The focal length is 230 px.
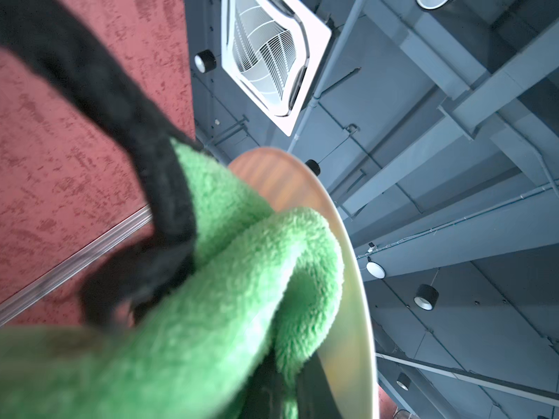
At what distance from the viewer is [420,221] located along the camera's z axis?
7.915 ft

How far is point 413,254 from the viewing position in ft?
7.754

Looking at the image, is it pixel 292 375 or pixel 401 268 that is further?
pixel 401 268

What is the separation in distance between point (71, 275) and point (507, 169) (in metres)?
2.738

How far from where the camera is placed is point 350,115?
8.252 feet

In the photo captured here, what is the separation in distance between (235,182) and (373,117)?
2.621 metres

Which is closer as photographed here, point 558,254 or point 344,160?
point 558,254

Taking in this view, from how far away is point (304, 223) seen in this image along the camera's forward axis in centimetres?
7.8

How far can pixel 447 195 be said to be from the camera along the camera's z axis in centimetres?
228.7

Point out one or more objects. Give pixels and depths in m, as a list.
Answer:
- green cloth (228,289): 0.067 m

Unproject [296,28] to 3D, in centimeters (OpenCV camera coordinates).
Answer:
(11.6, -109.9, 151.1)

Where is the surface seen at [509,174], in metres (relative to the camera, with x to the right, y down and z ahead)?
(1.873, -0.265, 1.823)

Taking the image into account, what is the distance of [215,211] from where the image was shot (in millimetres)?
80

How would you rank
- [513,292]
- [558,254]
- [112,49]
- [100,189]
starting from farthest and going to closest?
[513,292] > [558,254] > [100,189] > [112,49]

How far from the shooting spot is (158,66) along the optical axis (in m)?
0.423

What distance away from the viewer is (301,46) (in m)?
1.571

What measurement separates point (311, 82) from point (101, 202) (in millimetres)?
1541

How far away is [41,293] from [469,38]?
2.198 m
